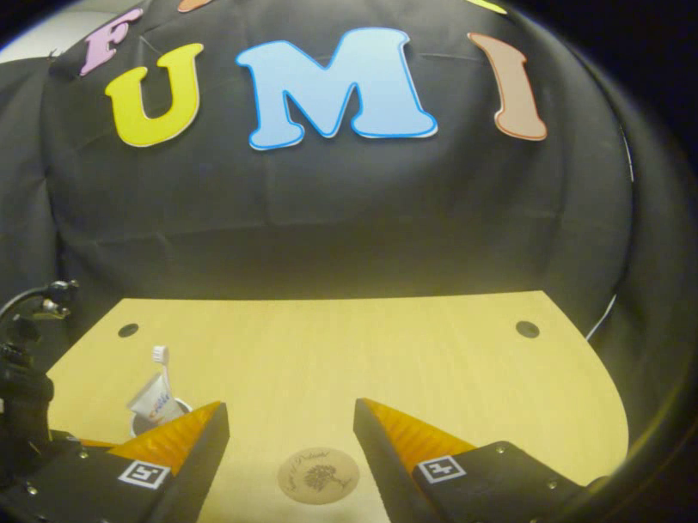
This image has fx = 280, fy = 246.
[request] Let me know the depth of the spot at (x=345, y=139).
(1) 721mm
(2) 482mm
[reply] 2
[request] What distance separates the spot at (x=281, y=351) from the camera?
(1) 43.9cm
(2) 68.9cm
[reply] 1
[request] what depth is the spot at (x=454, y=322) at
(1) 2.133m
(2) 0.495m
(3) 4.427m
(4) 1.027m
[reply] 2
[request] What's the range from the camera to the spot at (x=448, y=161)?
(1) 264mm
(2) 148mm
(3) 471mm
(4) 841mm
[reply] 3
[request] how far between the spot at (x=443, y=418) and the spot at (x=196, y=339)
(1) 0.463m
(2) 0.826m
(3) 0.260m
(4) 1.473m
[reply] 1
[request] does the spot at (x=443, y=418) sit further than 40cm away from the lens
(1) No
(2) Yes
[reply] 1
